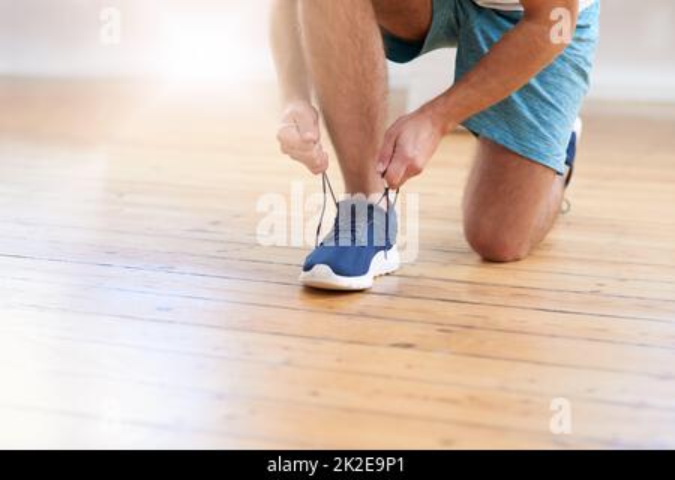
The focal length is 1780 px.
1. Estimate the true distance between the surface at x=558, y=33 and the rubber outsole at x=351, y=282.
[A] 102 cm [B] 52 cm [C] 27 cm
B
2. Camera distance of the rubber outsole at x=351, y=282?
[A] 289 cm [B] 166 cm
A
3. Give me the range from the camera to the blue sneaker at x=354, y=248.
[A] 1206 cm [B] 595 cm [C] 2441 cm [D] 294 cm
D
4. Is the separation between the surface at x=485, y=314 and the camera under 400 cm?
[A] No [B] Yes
B
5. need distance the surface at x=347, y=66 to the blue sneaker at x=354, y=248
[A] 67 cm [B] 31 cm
B
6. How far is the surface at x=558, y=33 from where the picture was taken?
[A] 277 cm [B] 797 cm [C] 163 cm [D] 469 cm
A
